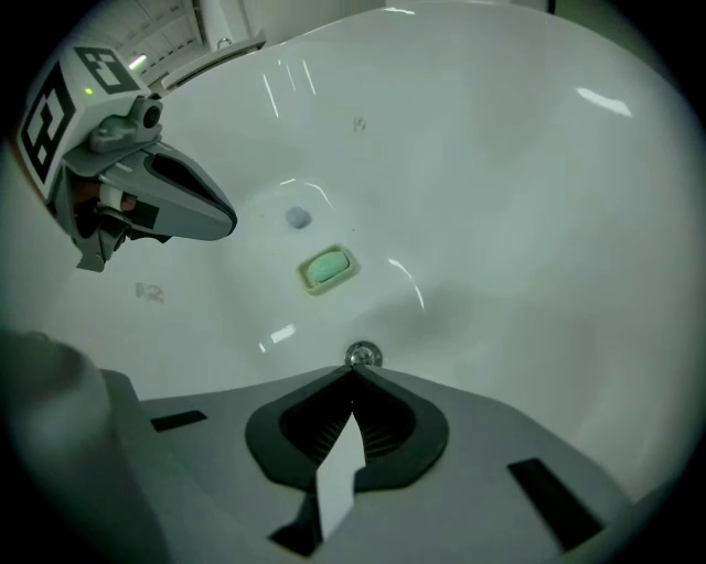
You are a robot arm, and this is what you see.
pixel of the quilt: Not found.
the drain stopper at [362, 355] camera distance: 28.8 cm.
